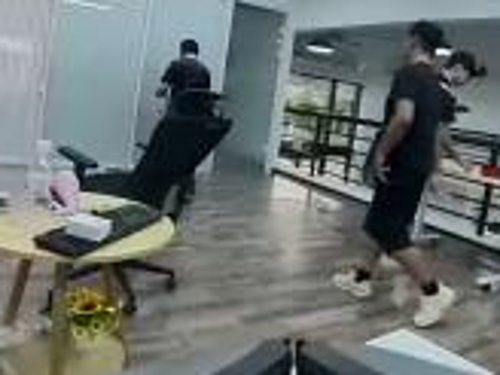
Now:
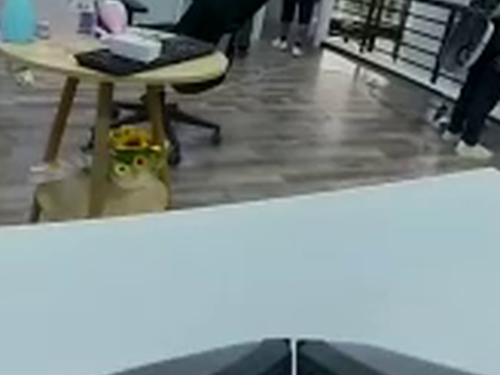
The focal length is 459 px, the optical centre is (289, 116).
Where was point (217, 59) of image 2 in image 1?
[166, 225]
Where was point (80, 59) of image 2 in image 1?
[37, 241]
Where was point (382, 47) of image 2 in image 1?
[332, 168]
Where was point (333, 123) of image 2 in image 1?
[287, 255]
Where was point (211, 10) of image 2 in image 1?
[160, 171]
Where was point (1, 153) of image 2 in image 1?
out of view
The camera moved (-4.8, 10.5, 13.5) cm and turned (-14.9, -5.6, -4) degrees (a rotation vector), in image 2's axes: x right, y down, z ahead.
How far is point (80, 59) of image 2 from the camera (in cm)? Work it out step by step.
Same point in image 1: (37, 241)
Lens distortion: too large to triangulate
Estimated depth ≈ 89.8 cm
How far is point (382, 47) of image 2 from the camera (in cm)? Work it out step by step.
Same point in image 1: (332, 168)
Lens distortion: small
With the camera's turn undone = (332, 168) rotated by (14.9, 5.6, 4) degrees = (379, 52)
Shift in y = 52 - 47 = 5 px, too small to triangulate
Estimated depth ≈ 575.2 cm
